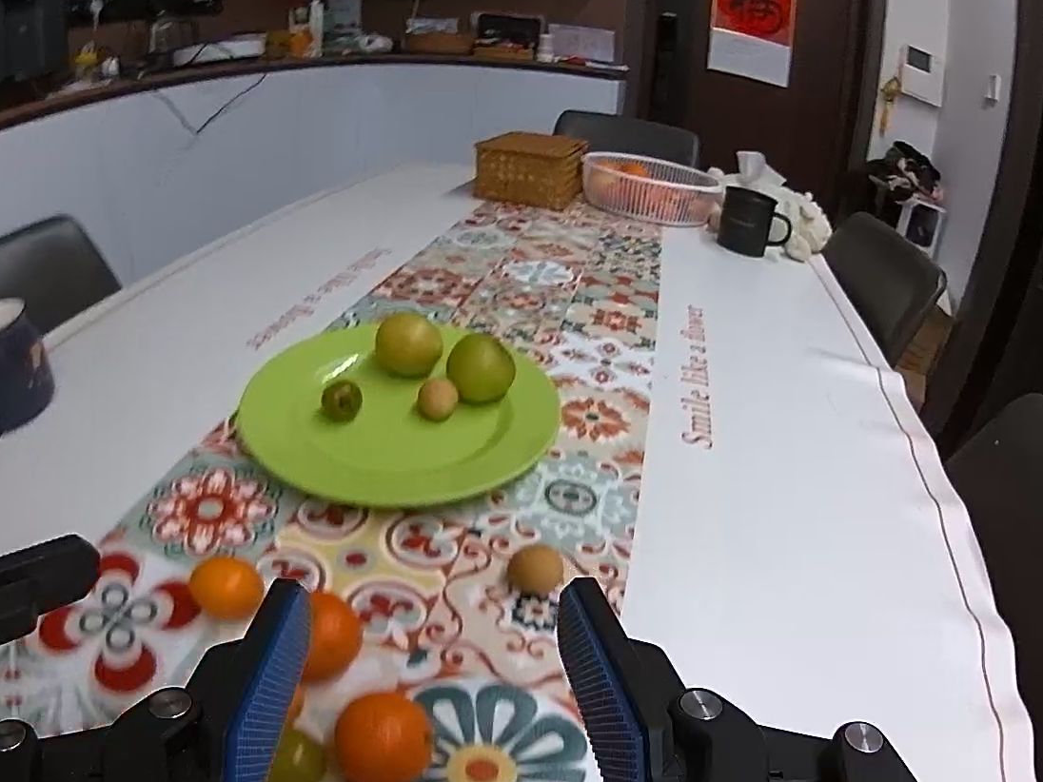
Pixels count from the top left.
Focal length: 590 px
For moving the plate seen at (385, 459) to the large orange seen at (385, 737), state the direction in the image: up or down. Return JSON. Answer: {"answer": "down"}
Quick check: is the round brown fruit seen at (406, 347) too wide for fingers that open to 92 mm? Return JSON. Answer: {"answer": false}
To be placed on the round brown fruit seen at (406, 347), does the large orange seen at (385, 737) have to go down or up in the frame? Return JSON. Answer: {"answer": "up"}
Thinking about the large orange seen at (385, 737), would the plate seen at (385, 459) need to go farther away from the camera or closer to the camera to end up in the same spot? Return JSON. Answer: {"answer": "closer"}
